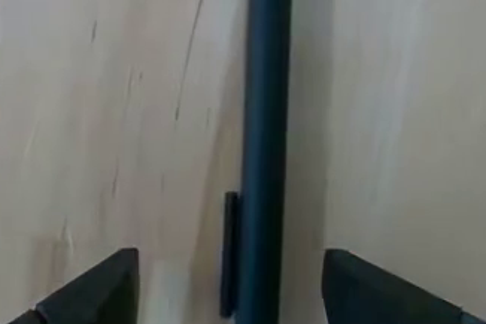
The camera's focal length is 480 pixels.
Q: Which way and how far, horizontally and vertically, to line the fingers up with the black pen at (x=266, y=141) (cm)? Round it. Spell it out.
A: One centimetre right, three centimetres up
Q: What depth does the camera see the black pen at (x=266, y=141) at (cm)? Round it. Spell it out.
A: Eleven centimetres
